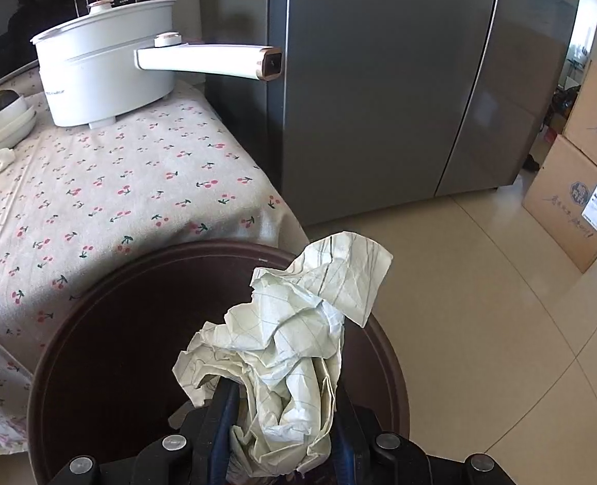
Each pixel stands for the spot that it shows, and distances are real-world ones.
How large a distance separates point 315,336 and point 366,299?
0.75 inches

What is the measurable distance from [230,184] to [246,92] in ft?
1.199

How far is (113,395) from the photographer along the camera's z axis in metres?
0.226

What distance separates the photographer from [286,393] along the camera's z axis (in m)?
0.085

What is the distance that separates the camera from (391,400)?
0.171m

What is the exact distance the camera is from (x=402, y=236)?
684 millimetres

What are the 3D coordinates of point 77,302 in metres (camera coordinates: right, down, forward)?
(-0.164, 0.038, 0.193)

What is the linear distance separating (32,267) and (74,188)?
4.32 inches

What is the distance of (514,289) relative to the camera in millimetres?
616

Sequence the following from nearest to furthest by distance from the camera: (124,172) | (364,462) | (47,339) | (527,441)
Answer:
(364,462) < (47,339) < (124,172) < (527,441)

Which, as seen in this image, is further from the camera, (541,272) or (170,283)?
(541,272)

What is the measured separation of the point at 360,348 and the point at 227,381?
138mm

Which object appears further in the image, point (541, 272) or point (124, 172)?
point (541, 272)

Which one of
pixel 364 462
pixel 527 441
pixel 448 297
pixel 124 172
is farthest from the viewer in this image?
pixel 448 297

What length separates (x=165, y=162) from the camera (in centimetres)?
28.9

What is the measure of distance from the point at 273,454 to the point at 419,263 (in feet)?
2.013

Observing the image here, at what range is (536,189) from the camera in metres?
0.817

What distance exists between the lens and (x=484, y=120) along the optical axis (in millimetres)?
621

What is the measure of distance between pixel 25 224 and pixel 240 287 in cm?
22.1

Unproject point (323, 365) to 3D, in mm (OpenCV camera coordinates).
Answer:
(8, 35, 88)

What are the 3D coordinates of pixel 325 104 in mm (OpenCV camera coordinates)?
(41, -209, 446)

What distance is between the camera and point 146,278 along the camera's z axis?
224mm

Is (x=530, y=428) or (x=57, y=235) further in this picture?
(x=530, y=428)
